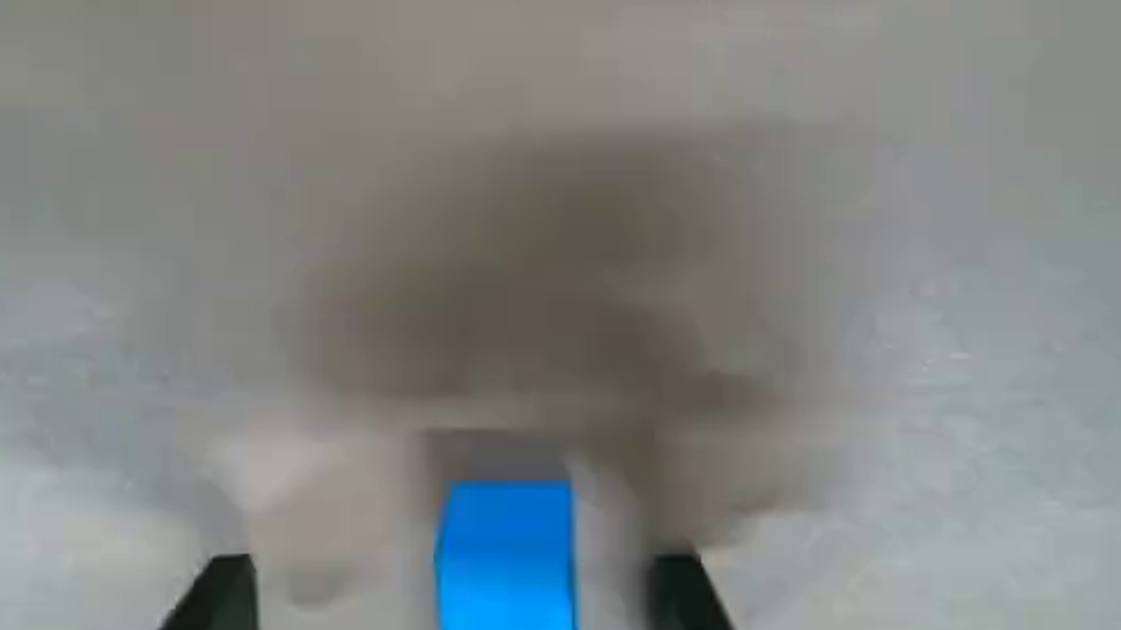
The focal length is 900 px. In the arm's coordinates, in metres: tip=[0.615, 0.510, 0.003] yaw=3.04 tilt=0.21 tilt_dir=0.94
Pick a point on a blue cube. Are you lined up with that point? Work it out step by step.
Blue cube: at (510, 596)
Spot straight below the gripper: (461, 575)
Offset right in the image ~ 0.012 m
Offset up in the image ~ 0.018 m (measured in the arm's xy plane; from this camera angle, the point appears below the landing spot)
Image right, in the arm's axes = (cos(yaw), sin(yaw)) = (cos(3.04), sin(3.04)) = (-0.995, 0.101)
Image up, in the arm's axes = (-sin(yaw), cos(yaw)) = (-0.101, -0.995)
Move = offset right * image right + offset up * image up = 0.012 * (-0.995, 0.101) + 0.018 * (-0.101, -0.995) = (-0.014, -0.017) m
Goal = tip + move = (0.615, 0.510) + (-0.014, -0.017) = (0.601, 0.493) m
Length of the move = sqrt((-0.014)**2 + (-0.017)**2) = 0.022 m
Lined up (within 0.02 m)? 0.022 >= 0.02, so no
